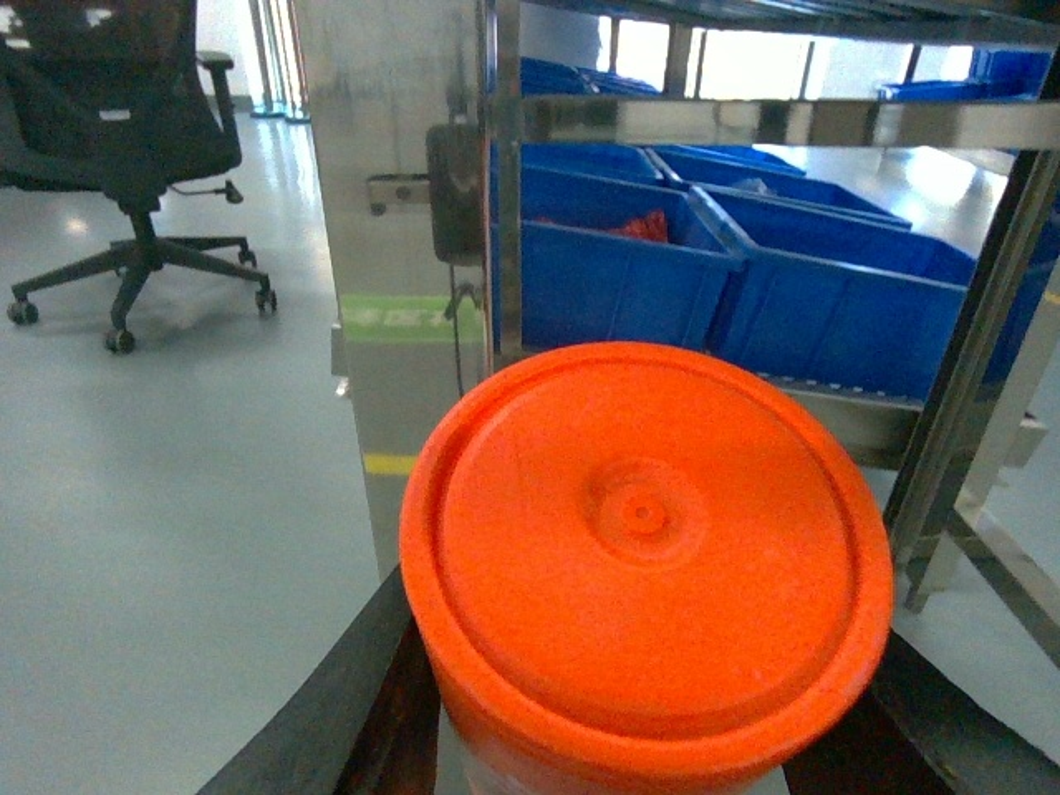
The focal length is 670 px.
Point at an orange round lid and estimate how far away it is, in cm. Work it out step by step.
Position in the image: (646, 549)
Edge pixels: (401, 568), (891, 568)
Apparent size = 891 − 401 = 490 px
Real size ≈ 4.8 cm
Distance = focal length × real size ÷ apparent size = 670 × 4.8 ÷ 490 = 6.6 cm
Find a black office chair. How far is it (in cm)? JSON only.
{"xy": [116, 149], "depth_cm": 143.9}
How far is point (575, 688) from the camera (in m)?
0.060
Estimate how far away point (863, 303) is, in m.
0.876
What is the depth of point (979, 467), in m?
0.809
